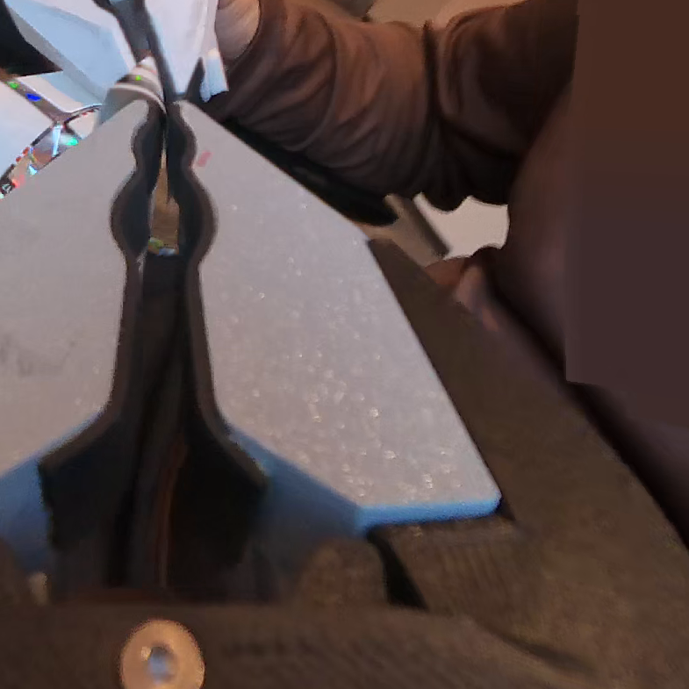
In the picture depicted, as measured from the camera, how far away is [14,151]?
0.656ft

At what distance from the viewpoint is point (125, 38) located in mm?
157

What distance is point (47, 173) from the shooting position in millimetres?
98

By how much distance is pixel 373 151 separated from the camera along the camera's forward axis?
1.388 ft

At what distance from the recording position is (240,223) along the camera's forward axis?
0.10 metres

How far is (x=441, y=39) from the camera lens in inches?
16.55

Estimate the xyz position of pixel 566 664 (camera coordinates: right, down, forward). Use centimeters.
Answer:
(1.5, 2.2, 6.6)

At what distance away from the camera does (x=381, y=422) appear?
7.8cm

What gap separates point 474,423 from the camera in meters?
0.08

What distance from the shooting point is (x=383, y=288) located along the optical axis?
0.09 m

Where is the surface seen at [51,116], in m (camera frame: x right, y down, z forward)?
(-0.096, -0.075, 0.213)

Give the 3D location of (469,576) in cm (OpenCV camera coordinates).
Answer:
(0.9, 1.8, 7.0)
